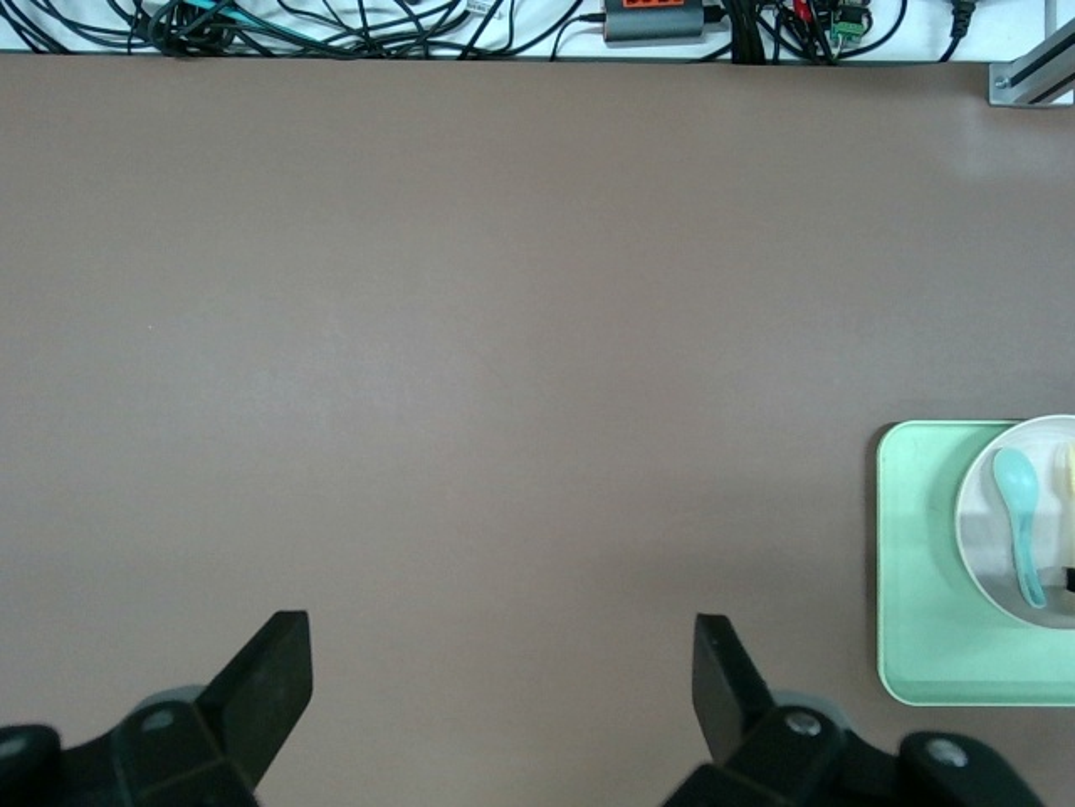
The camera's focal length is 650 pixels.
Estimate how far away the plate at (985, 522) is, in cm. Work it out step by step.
Actual size ≈ 17.9 cm
Opposite edges: (1015, 426), (1015, 617)
Size in pixels = 617 - 426 = 191 px
Distance = focal length · actual size / size in pixels = 650 · 17.9 / 191 = 60.9 cm
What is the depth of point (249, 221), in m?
0.630
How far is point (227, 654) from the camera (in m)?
0.613
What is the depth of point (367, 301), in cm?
62.7
